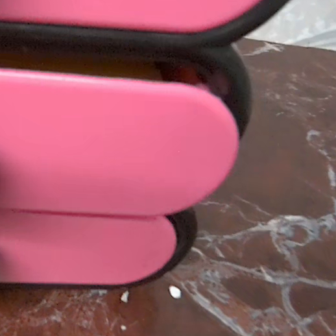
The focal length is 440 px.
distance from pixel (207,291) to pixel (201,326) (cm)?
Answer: 2.0 centimetres
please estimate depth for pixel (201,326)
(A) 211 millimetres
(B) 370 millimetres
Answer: (A) 211 millimetres
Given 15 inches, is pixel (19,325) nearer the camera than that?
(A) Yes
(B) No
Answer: (A) Yes
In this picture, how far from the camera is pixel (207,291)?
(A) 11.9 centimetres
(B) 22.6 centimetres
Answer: (B) 22.6 centimetres
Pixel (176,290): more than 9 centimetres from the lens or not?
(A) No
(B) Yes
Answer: (B) Yes
